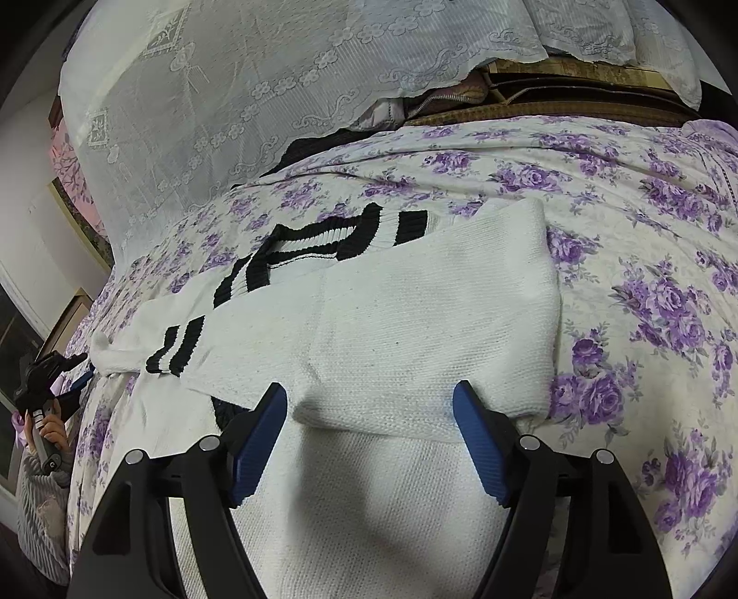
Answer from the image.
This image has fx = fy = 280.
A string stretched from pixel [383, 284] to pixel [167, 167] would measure 84.6 centimeters.
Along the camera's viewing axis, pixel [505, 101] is 36.8 centimeters out.
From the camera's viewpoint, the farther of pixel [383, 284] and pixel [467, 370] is pixel [383, 284].
